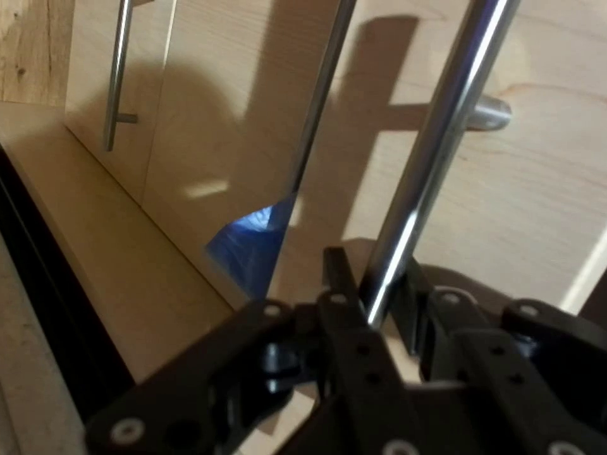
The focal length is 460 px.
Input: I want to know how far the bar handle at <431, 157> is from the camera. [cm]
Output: The camera is 13.1 centimeters from the bar handle at <431, 157>.
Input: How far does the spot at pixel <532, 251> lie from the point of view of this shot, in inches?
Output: 5.6 inches or so.
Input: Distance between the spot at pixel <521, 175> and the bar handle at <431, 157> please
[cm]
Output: approx 3.2 centimeters
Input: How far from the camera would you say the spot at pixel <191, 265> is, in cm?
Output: 41.3 centimeters from the camera.
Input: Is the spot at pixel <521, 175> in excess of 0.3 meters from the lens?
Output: No.
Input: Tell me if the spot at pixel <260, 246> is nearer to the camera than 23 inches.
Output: Yes.
